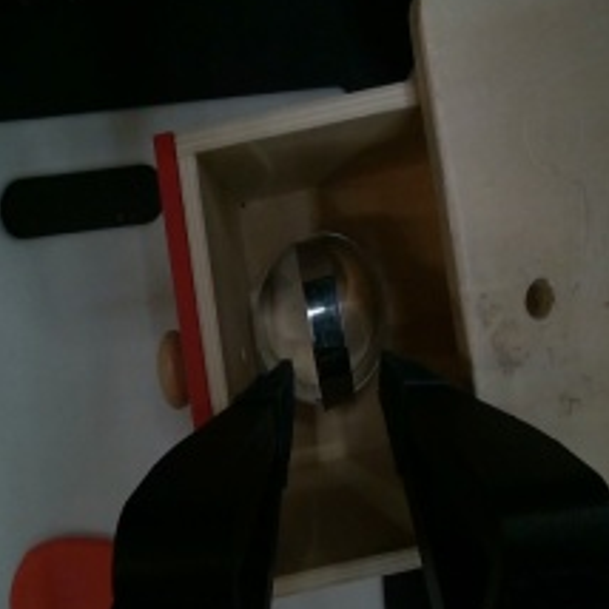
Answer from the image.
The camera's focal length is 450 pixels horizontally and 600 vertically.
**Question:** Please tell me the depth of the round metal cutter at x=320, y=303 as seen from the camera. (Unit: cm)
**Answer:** It's 15.2cm away.

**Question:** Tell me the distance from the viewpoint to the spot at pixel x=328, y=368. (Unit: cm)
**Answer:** 15.3cm.

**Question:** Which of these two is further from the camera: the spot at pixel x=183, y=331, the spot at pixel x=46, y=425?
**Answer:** That's the spot at pixel x=46, y=425.

